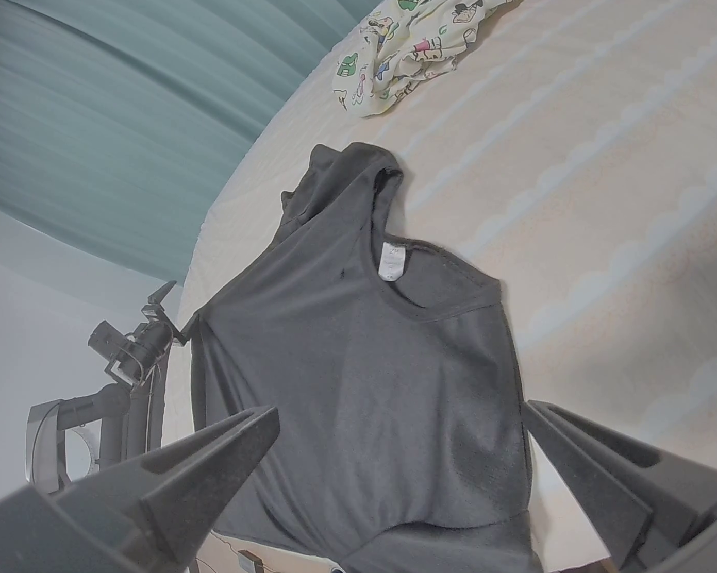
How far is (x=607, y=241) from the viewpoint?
11.2cm

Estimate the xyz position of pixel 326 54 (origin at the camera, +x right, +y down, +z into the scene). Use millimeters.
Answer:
(-208, -1221, 1134)

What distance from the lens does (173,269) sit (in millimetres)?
2259

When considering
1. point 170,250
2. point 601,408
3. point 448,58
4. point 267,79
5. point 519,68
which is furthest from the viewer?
point 170,250

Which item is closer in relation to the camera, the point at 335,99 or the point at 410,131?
the point at 410,131

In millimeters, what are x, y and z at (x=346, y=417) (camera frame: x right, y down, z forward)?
(-12, 108, 211)

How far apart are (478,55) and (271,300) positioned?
42.4 cm

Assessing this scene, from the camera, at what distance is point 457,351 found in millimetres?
160

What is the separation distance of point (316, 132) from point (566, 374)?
589 mm

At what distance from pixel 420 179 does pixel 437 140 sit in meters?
0.048

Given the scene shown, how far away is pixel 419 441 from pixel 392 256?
0.144 m

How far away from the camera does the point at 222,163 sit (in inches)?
61.19

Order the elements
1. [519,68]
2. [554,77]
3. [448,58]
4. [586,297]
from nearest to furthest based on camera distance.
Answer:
[586,297], [554,77], [519,68], [448,58]

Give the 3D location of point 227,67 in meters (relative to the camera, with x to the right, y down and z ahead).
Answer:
(-0.733, -1.135, 1.095)

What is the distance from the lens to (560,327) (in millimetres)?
122

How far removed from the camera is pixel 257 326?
39.0cm

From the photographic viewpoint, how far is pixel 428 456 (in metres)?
0.150

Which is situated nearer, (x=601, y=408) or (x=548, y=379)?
(x=601, y=408)

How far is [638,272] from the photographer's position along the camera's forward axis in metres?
0.095

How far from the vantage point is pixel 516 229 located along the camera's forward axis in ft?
0.520

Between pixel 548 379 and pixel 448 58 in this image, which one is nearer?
pixel 548 379

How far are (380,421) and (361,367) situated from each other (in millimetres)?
46

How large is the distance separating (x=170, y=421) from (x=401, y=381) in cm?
90.1
